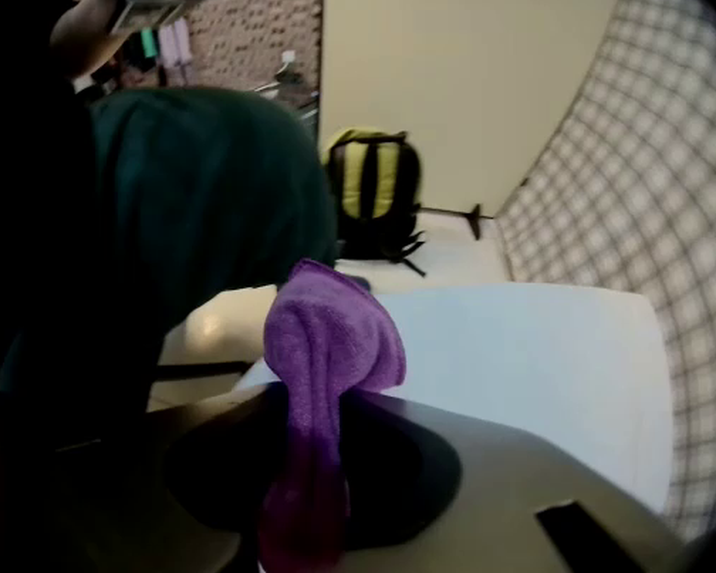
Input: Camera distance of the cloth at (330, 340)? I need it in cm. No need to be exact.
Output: 10 cm
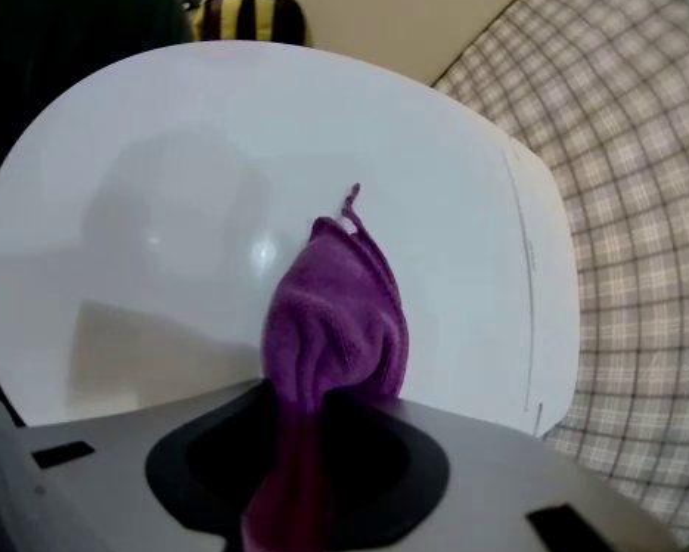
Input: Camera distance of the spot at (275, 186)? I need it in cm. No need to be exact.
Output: 14 cm
